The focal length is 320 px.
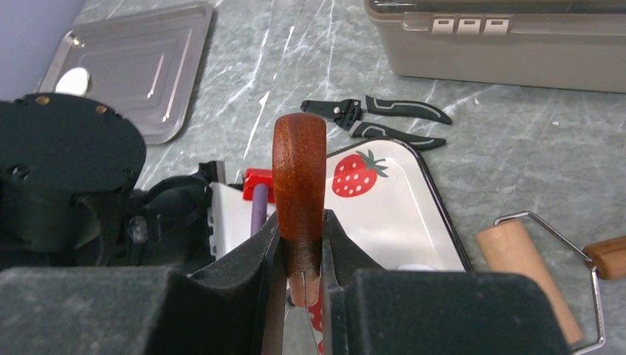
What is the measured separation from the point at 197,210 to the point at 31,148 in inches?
4.38

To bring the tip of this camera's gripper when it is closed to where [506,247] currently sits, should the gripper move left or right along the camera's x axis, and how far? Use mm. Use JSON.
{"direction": "right", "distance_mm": 159}

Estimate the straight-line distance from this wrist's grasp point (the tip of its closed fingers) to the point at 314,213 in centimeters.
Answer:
5.5

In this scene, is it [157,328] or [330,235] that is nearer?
[157,328]

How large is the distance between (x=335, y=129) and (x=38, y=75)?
2.116ft

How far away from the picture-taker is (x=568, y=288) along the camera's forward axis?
0.270 m

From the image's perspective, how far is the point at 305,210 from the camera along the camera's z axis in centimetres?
9.3

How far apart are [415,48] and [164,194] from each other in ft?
0.856

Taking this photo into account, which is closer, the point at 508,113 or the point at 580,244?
the point at 580,244

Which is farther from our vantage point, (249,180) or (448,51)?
(448,51)

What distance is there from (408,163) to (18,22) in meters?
0.756

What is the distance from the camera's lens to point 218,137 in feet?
1.429

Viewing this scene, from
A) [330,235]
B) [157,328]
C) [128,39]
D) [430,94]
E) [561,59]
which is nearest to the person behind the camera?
[157,328]

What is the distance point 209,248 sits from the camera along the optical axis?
0.224 meters

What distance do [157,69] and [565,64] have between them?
0.541m

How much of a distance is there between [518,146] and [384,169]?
13.4 centimetres

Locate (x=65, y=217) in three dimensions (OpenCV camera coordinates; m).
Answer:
(-0.110, 0.018, 0.137)

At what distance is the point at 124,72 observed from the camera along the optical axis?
54.0 centimetres

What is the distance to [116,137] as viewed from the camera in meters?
0.151

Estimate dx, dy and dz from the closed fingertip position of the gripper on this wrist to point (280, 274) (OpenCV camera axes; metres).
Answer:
(-0.006, 0.011, -0.051)

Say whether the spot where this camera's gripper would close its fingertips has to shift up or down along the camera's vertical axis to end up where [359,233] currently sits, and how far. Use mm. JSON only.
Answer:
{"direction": "down", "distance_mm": 41}

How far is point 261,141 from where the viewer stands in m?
0.412

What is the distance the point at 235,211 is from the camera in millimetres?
181

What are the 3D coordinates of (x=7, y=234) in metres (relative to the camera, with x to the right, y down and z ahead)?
(-0.140, 0.026, 0.142)

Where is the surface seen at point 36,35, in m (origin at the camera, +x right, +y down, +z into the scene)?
(-0.553, -0.275, 0.621)

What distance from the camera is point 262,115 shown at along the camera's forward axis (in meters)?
0.427

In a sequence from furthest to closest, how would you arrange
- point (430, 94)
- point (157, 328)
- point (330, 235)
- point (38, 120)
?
point (430, 94), point (38, 120), point (330, 235), point (157, 328)
